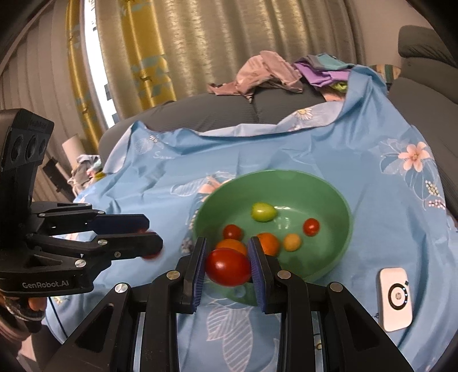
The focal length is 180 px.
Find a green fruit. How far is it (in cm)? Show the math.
Position in the image: (263, 212)
Edge pixels: (251, 210), (276, 214)
Size in the image = √((276 − 251)² + (214 − 210)²) = 25 px
True size ≈ 4.3 cm
Distance = focal length × true size ÷ size in the image = 180 × 4.3 ÷ 25 = 31.0 cm
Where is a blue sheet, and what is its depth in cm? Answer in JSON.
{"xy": [361, 146], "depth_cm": 43.3}
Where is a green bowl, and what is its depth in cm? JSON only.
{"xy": [299, 195], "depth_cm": 27.9}
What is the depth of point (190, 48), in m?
0.76
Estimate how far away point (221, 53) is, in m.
0.78
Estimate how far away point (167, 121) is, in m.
0.61
